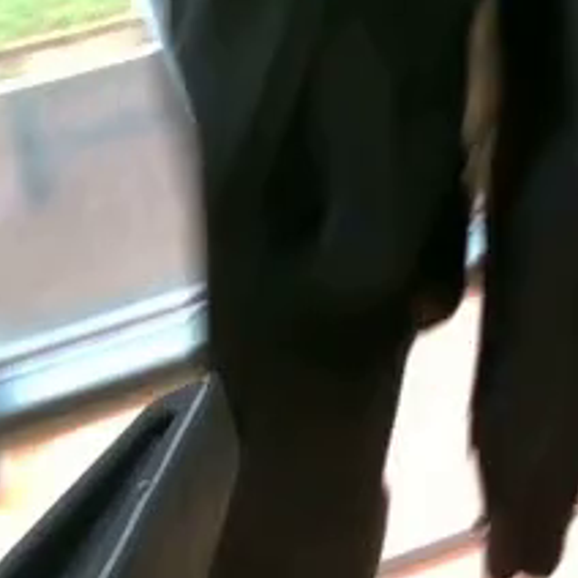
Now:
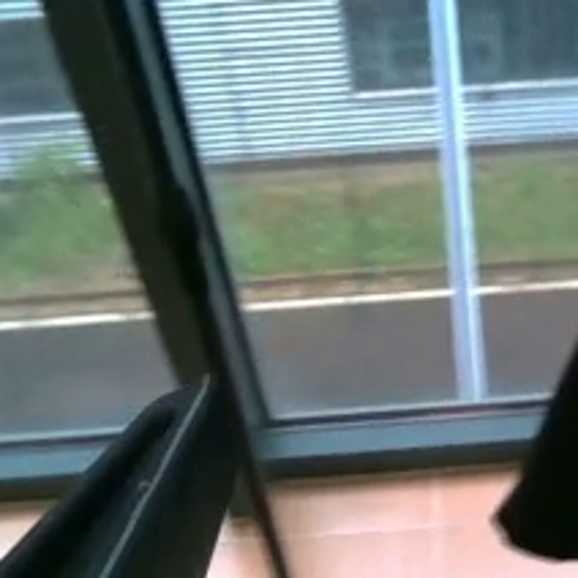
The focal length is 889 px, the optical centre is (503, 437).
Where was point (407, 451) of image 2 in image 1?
[143, 369]
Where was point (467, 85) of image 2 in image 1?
out of view
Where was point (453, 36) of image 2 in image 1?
out of view
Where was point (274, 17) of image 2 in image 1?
out of view
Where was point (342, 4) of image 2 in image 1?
out of view
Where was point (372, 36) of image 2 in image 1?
out of view
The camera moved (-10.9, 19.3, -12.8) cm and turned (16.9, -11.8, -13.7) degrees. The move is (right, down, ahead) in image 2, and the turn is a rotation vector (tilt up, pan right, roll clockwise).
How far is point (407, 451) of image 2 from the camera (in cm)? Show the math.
In image 1: (143, 369)
Lens distortion: small
Corrected for the turn = (143, 369) rotated by (-16.9, 11.8, 13.7) degrees = (334, 570)
Shift in y = 570 - 451 = 119 px
Pixels from centre = 570 - 437 = 133 px
Depth = (focal length * move down - pixels from centre * move ahead) / shift = (889 * 19.3 - 133 * (-12.8)) / 119 = (17157.7 - (-1702.4)) / 119 = 18860.1 / 119 = 158.5 cm
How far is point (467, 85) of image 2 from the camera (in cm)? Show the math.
In image 1: out of view, so can't triangulate
Estimated depth ≈ 123.4 cm
